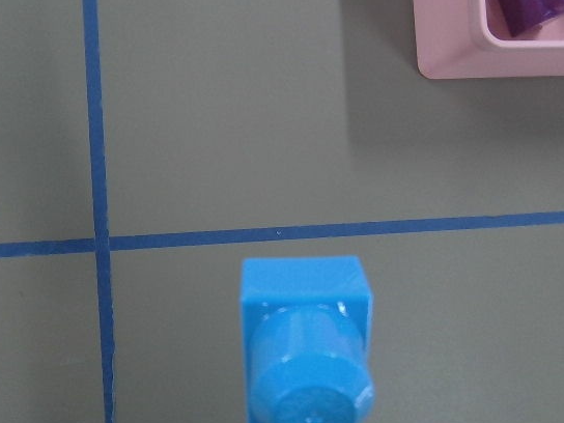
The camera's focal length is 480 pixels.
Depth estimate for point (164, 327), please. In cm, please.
34.8 cm from the camera.

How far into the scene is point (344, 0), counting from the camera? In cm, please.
I'd estimate 37.4 cm.

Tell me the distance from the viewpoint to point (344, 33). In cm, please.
Looks like 37.4 cm.

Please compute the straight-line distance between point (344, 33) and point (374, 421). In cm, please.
My estimate is 30.0 cm.

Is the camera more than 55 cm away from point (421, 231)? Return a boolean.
false

